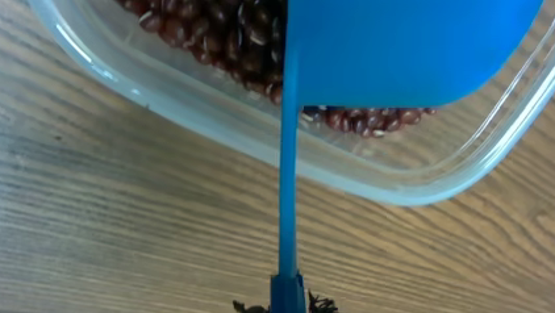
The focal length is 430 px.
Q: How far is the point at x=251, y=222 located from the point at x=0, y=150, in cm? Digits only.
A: 11.4
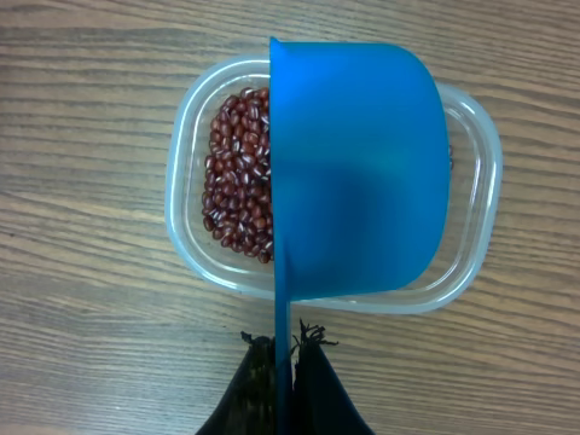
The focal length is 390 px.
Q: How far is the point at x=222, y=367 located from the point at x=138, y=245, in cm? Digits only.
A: 10.2
